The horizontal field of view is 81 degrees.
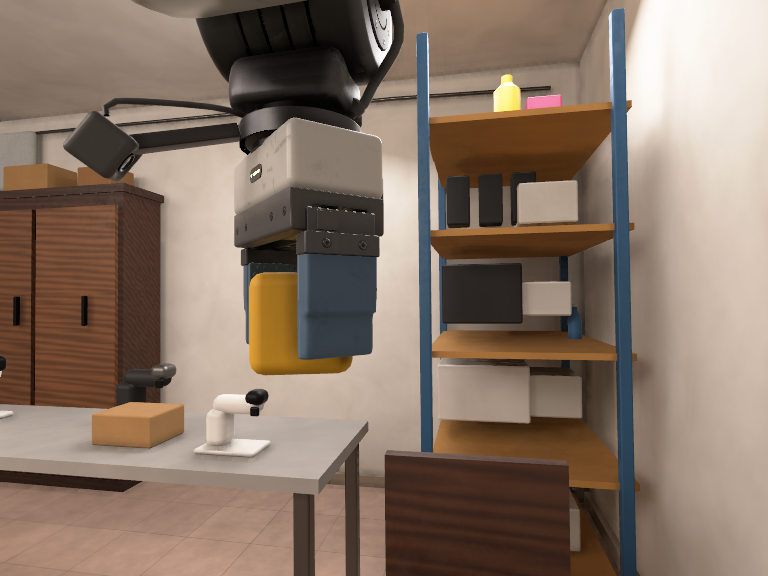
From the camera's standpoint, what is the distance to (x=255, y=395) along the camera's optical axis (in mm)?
1722

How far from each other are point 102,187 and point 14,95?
45.49 inches

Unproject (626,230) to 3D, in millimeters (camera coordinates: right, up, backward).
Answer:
(971, 230, -1807)

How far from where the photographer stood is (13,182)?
11.732ft

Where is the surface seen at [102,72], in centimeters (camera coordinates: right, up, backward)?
(-199.7, 152.8, -320.0)

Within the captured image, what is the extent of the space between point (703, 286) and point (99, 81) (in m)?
3.96

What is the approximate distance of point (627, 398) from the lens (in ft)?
5.89

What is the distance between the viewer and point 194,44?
112.58 inches

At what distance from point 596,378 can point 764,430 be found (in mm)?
1662

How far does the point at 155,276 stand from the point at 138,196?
0.63m

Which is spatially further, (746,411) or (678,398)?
(678,398)

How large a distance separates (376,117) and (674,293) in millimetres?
2417

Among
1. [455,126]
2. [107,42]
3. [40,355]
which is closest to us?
[455,126]

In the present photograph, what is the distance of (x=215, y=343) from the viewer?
3603 mm

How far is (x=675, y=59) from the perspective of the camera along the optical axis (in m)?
1.66

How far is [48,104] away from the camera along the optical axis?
146.15 inches

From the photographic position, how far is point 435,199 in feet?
10.77

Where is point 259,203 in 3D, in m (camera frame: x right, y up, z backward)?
(-0.068, 0.046, -0.247)

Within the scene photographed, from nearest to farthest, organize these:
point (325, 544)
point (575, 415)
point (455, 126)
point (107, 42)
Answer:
point (455, 126) → point (575, 415) → point (325, 544) → point (107, 42)

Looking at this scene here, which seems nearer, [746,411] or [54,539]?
[746,411]

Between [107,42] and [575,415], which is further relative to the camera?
[107,42]

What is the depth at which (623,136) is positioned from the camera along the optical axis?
181.6cm

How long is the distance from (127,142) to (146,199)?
3.81 meters
